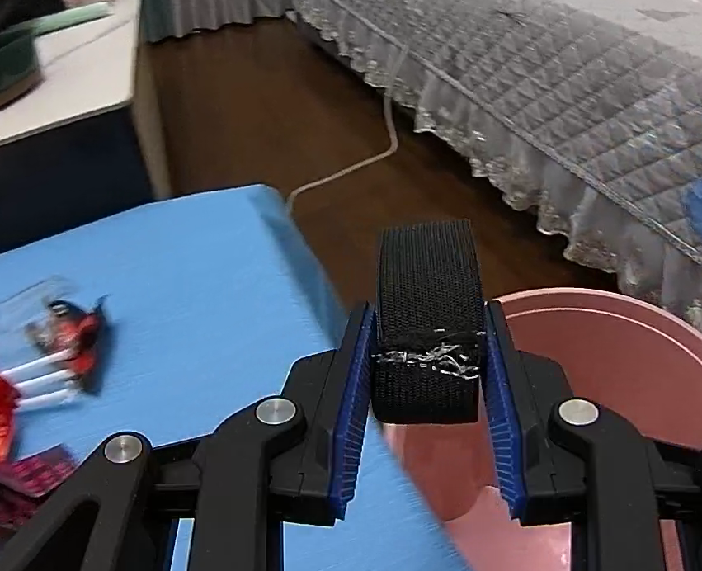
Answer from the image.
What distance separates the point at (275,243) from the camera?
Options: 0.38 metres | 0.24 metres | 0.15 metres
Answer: 0.38 metres
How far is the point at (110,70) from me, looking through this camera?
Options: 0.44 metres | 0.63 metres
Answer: 0.44 metres
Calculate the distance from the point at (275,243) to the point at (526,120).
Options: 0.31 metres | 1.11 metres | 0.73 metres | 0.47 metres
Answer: 0.47 metres
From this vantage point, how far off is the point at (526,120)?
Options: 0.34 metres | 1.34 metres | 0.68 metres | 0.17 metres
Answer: 0.68 metres
